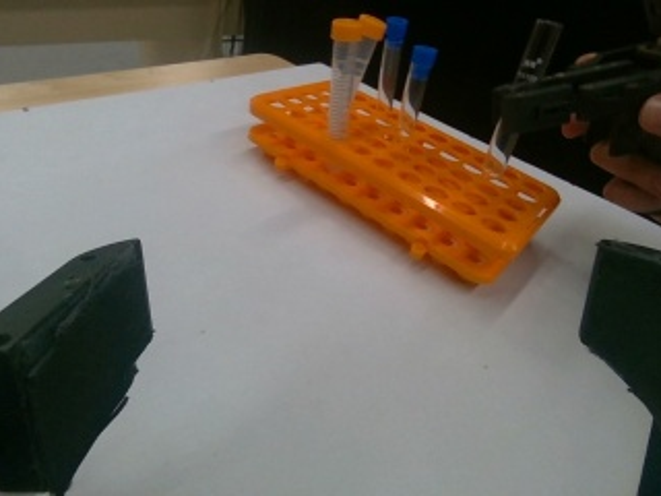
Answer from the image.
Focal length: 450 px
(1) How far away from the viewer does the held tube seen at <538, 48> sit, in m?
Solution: I'd estimate 0.266 m.
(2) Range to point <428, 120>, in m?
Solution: Approximately 0.544 m.
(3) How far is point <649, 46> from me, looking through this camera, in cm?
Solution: About 29.4 cm.
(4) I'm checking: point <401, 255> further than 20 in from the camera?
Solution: nope
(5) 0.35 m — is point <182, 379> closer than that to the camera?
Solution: yep
